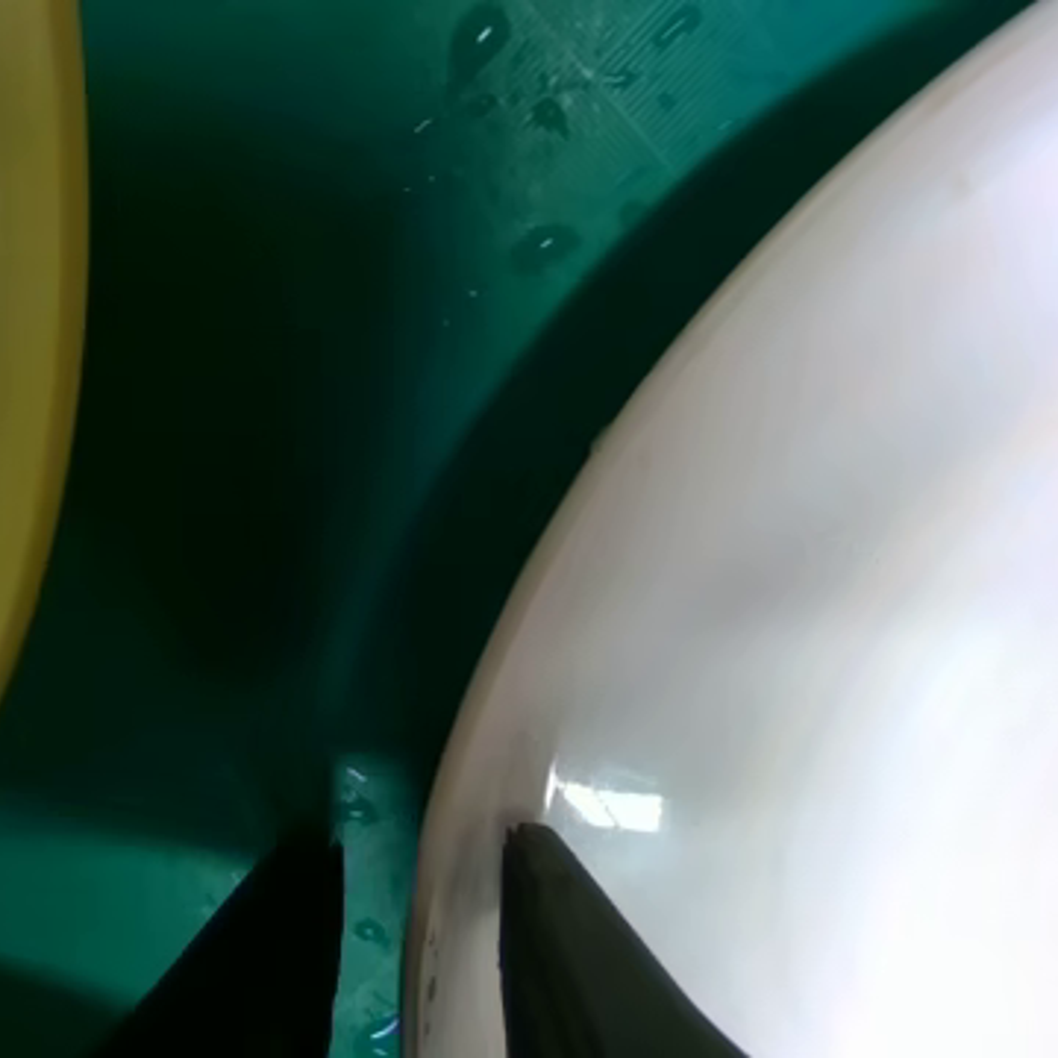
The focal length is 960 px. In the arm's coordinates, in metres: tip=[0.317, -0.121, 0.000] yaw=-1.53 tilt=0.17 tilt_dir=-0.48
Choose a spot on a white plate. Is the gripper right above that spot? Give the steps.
White plate: pixel (950, 542)
Spot straight below the gripper: (411, 856)
Gap right in the picture ~ 0.054 m
Gap up in the picture ~ 0.032 m
Picture right, in the arm's axes = (cos(yaw), sin(yaw)) = (cos(-1.53), sin(-1.53)) = (0.041, -0.999)
Picture up, in the arm's axes = (-sin(yaw), cos(yaw)) = (0.999, 0.041)
Move = gap right * picture right + gap up * picture up = 0.054 * (0.041, -0.999) + 0.032 * (0.999, 0.041) = (0.034, -0.053) m
Goal = tip + move = (0.317, -0.121) + (0.034, -0.053) = (0.351, -0.174) m
Length of the move = sqrt(0.034**2 + (-0.053)**2) = 0.063 m
Lined up (within 0.02 m)? 0.063 >= 0.02, so no
